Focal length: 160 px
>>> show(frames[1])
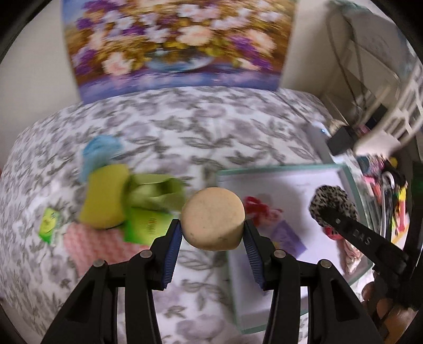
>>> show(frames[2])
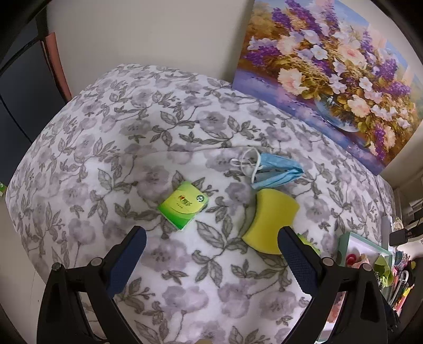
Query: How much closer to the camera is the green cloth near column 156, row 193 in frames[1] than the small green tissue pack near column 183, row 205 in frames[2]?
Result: 2.2 inches.
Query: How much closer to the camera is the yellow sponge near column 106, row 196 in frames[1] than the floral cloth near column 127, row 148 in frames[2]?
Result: 3.8 inches.
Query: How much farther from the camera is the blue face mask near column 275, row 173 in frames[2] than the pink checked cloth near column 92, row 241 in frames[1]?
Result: 3.0 inches.
